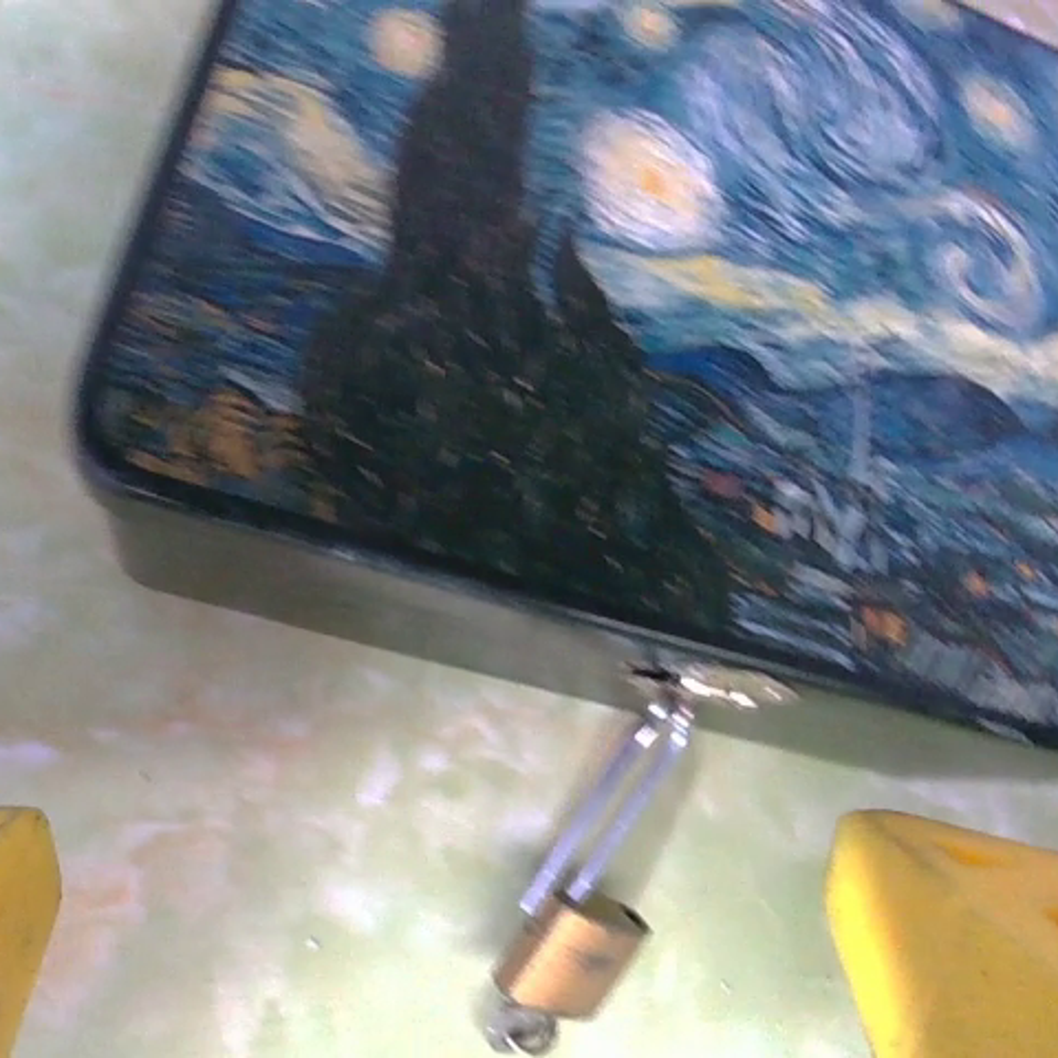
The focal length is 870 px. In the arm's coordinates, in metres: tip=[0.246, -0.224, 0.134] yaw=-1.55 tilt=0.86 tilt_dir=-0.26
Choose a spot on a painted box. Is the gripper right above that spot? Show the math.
Painted box: at (549, 336)
Where the gripper would land: (288, 796)
Gap right in the picture ≈ 0.030 m
Gap up in the picture ≈ 0.079 m
Picture right, in the arm's axes = (cos(yaw), sin(yaw)) = (cos(-1.55), sin(-1.55)) = (0.021, -1.000)
Picture up, in the arm's axes = (-sin(yaw), cos(yaw)) = (1.000, 0.021)
Move = gap right × picture right + gap up × picture up = 0.030 × (0.021, -1.000) + 0.079 × (1.000, 0.021) = (0.080, -0.028) m
New position = tip + move = (0.246, -0.224) + (0.080, -0.028) = (0.326, -0.252) m
Length of the move = √(0.080² + (-0.028)²) = 0.085 m
Lined up (within 0.02 m)? 0.085 ≥ 0.02, so no
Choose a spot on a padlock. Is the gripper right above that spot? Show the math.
Padlock: at (574, 948)
Where the gripper would land: (288, 796)
Gap right in the picture ≈ 0.062 m
Gap up in the picture ≈ -0.031 m
Picture right, in the arm's axes = (cos(yaw), sin(yaw)) = (cos(-1.55), sin(-1.55)) = (0.021, -1.000)
Picture up, in the arm's axes = (-sin(yaw), cos(yaw)) = (1.000, 0.021)
Move = gap right × picture right + gap up × picture up = 0.062 × (0.021, -1.000) + (-0.031) × (1.000, 0.021) = (-0.030, -0.063) m
New position = tip + move = (0.246, -0.224) + (-0.030, -0.063) = (0.216, -0.287) m
Length of the move = √((-0.030)² + (-0.063)²) = 0.070 m
Lined up (within 0.02 m)? 0.070 ≥ 0.02, so no
